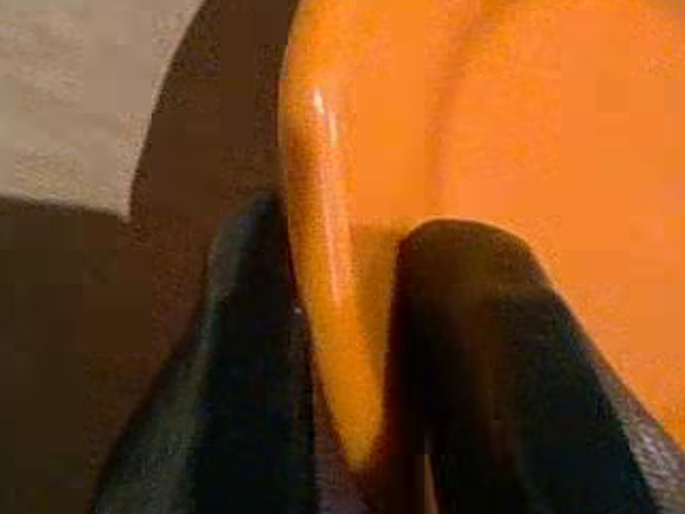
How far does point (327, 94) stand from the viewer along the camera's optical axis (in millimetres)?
76

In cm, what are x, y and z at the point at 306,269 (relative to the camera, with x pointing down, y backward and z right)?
(0.1, -7.7, -0.3)

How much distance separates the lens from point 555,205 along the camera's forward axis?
132mm

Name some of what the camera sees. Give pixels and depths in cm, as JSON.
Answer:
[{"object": "orange bowl", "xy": [630, 97], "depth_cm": 14.4}]

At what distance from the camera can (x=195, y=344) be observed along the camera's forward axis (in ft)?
0.231

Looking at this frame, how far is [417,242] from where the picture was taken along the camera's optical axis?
0.086m

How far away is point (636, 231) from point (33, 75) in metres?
0.101

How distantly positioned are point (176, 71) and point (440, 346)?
0.300 feet

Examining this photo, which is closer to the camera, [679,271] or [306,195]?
[306,195]

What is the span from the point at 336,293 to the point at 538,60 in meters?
0.071

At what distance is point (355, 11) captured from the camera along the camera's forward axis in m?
0.077

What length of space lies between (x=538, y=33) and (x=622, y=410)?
0.079 m

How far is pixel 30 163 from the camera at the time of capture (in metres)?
0.126

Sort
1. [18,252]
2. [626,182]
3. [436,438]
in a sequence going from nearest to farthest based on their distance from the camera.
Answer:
[436,438] < [18,252] < [626,182]

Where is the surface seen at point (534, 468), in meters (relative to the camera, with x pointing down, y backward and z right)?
(0.015, -0.064, 0.014)

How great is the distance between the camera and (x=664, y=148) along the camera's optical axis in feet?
0.489

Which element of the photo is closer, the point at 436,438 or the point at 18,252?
the point at 436,438

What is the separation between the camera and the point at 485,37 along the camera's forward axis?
123 millimetres
